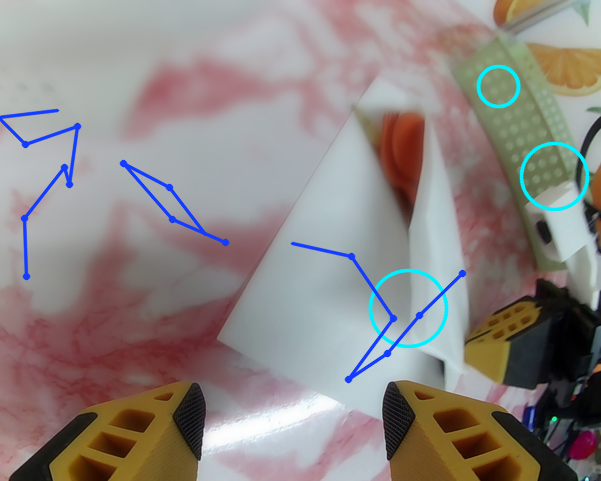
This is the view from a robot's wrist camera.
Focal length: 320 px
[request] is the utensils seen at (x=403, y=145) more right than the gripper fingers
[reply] yes
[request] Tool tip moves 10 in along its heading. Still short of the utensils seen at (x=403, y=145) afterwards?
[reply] no
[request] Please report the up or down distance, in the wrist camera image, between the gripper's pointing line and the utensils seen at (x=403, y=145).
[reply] 2.1 in up
